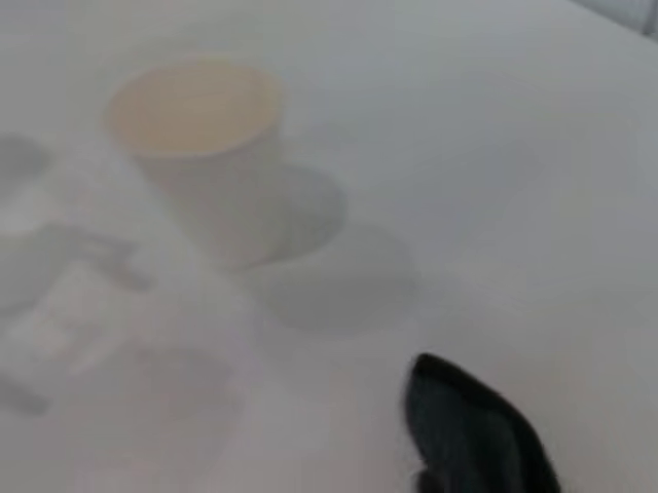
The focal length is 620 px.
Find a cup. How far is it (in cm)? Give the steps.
Position in the image: (195, 122)
Endpoints: (163, 67), (284, 230)
Span in the image = sqrt((284 - 163)^2 + (230 - 67)^2) = 203 px
Real span: about 10.1 cm
Depth = focal length * real span / span in the image = 620 * 10.1 / 203 = 30.8 cm
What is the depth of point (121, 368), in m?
0.281
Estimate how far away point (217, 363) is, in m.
0.280
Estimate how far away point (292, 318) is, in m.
0.293
